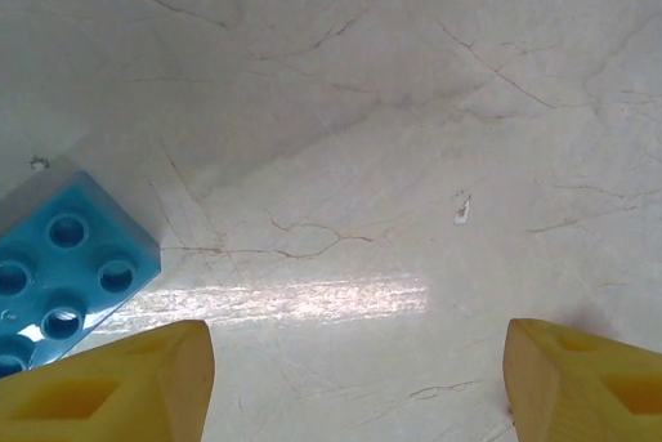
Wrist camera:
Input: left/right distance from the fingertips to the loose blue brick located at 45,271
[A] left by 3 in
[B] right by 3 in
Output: [A] left by 3 in
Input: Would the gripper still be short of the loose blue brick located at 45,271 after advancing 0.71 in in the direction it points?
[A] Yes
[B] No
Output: [A] Yes
